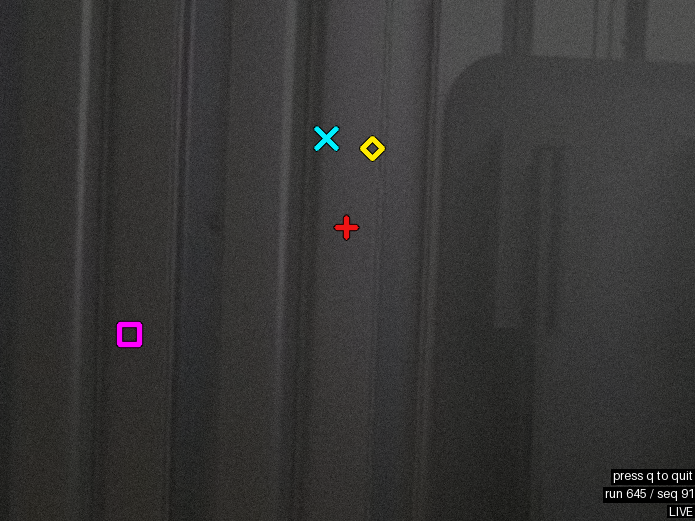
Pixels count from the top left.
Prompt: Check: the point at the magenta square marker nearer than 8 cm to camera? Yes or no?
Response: no

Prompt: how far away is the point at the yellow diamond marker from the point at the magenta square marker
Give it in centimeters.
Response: 6.0 cm

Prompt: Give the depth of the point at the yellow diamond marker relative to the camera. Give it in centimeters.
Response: 18.7 cm

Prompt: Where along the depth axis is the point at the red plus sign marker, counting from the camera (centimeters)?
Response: 18.7 cm

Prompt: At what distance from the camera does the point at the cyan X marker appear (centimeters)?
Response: 18.8 cm

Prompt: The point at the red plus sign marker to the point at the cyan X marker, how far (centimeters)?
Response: 1.8 cm

